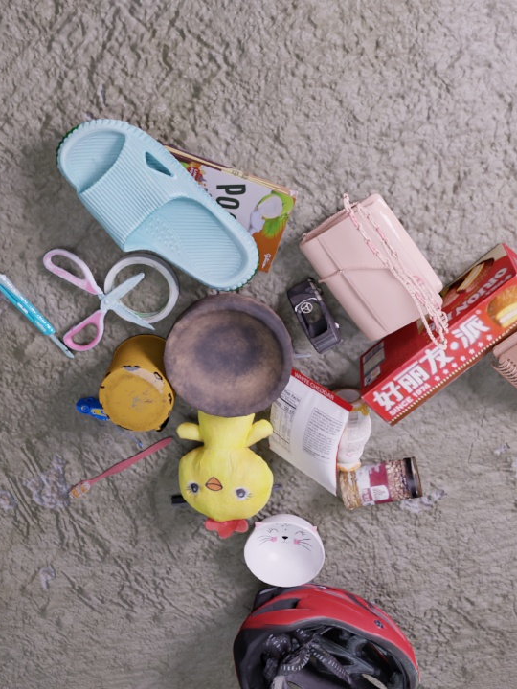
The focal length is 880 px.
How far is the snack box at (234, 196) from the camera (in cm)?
106.9
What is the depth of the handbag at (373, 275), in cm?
100.6
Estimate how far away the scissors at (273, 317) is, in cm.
114.9
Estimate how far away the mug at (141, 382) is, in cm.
115.6
